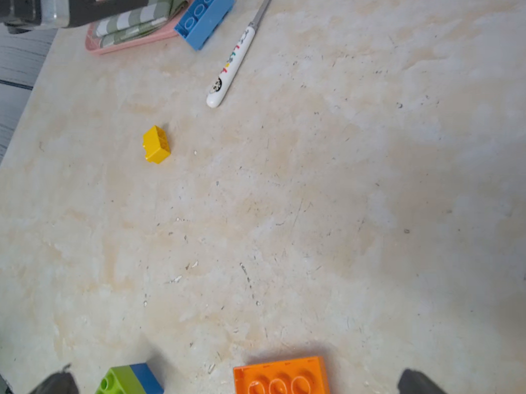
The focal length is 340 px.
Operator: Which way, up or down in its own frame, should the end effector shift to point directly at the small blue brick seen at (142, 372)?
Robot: down
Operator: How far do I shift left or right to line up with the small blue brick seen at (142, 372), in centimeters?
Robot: 8.0 centimeters left
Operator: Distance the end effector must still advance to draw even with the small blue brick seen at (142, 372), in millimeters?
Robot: around 123 millimeters
